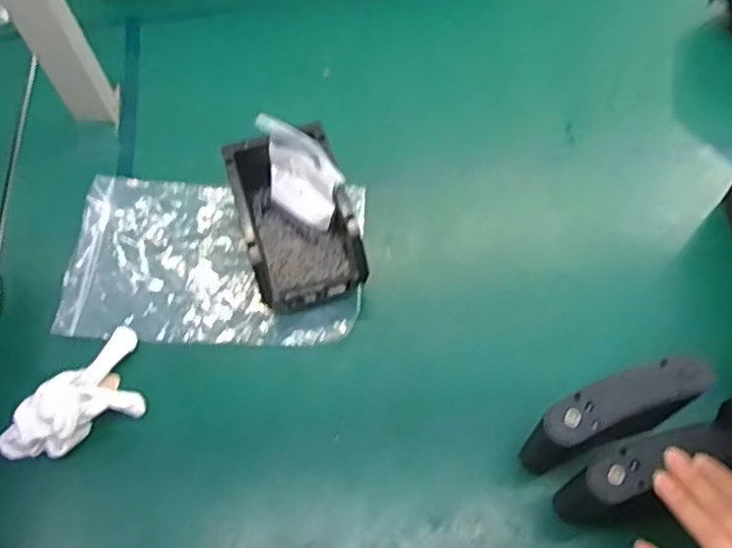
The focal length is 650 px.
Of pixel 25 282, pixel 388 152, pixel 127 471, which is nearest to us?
pixel 127 471

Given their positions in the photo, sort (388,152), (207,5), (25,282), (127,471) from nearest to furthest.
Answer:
(127,471) < (25,282) < (388,152) < (207,5)

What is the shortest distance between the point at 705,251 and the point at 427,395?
32.7 centimetres

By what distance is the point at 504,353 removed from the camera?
0.597 m

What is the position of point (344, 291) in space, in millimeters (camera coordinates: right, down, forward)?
(-21, 17, 610)

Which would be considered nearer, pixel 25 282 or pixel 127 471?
pixel 127 471

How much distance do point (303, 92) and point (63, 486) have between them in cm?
48.2

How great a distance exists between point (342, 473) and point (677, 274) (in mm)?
382

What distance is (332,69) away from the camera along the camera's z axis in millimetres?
767

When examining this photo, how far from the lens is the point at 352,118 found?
73.8cm

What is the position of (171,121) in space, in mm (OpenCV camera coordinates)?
(-226, -178, 747)

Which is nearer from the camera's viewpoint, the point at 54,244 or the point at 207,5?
the point at 54,244

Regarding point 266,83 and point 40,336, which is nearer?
point 40,336

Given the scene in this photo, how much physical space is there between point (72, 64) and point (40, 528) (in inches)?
17.58

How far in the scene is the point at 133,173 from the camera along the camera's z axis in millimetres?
710

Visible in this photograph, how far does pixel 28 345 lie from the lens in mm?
596

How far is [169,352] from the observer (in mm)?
599

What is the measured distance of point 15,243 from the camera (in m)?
0.660

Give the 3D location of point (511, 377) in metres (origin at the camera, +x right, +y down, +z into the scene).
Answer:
(0.131, 0.093, 0.582)

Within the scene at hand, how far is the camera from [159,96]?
2.520ft

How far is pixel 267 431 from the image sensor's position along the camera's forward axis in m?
0.572

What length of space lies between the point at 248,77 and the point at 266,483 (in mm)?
470

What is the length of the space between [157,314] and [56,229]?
14.8cm
